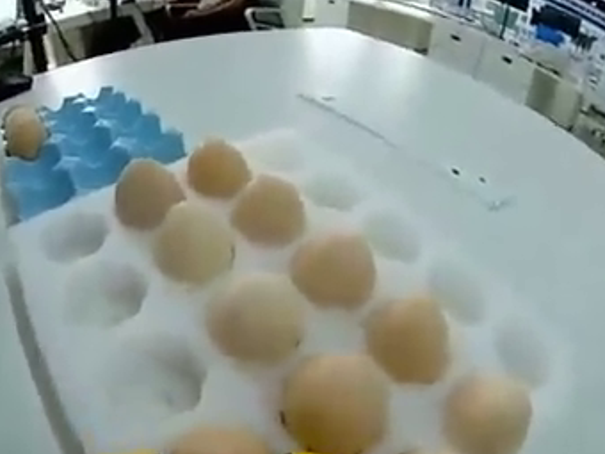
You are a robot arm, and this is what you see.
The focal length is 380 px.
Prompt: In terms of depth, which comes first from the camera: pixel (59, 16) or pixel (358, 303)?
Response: Pixel (358, 303), by the look of it.

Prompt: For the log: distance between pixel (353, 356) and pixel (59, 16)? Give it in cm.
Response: About 243.8cm, straight-line.

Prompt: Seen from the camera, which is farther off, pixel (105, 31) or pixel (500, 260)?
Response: Pixel (105, 31) lies farther out.

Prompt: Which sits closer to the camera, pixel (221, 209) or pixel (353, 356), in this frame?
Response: The closer one is pixel (353, 356).

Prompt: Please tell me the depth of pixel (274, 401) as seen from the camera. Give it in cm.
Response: Maybe 13.2cm.

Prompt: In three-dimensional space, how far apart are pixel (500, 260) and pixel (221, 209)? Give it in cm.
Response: About 22.1cm apart.

